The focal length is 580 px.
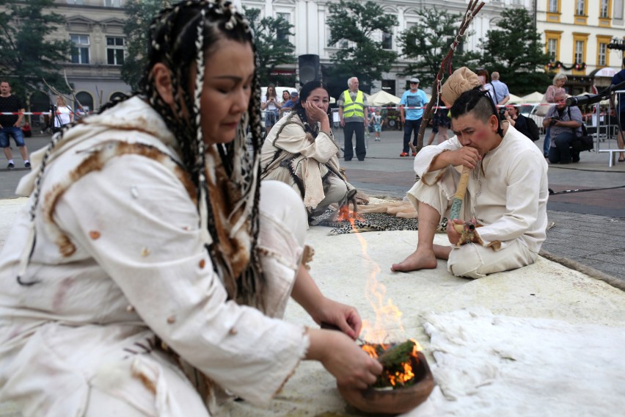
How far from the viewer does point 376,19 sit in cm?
3728

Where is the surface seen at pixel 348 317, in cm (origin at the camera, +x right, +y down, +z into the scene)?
(12, 38, 204)

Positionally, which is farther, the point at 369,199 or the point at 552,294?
the point at 369,199

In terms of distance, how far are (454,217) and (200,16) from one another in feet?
8.09

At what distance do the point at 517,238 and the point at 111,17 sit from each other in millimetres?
39040

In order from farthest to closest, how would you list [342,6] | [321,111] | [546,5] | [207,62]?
1. [546,5]
2. [342,6]
3. [321,111]
4. [207,62]

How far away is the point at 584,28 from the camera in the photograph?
46.7m

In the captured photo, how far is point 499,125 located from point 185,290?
2547 millimetres

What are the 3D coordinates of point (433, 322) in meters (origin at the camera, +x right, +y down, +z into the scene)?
(0.54, 0.51, 2.59)

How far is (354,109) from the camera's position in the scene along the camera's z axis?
12.3 m

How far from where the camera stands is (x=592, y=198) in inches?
248

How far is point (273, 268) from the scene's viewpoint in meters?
1.73

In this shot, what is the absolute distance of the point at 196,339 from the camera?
137 cm

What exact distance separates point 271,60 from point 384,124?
27.7ft

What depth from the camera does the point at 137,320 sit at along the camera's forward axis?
1.53m

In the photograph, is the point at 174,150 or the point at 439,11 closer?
the point at 174,150

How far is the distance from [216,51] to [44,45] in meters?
32.7

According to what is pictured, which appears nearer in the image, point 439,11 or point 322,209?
point 322,209

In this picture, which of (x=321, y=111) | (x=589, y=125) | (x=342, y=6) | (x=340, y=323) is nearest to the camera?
(x=340, y=323)

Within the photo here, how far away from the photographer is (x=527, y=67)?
33.6 metres

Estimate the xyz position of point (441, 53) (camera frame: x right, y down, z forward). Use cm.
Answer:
(770, -918, 3456)

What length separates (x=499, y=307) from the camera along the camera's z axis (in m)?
2.81

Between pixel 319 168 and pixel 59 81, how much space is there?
28.8 m
